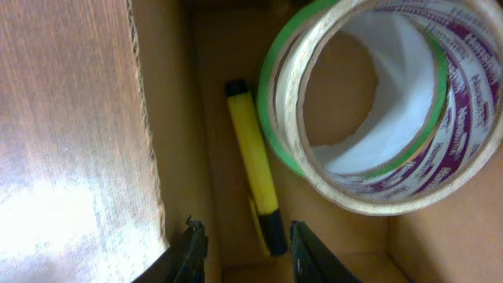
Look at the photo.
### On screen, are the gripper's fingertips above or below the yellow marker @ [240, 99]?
Below

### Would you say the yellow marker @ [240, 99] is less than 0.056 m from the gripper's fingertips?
No

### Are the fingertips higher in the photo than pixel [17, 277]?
Yes

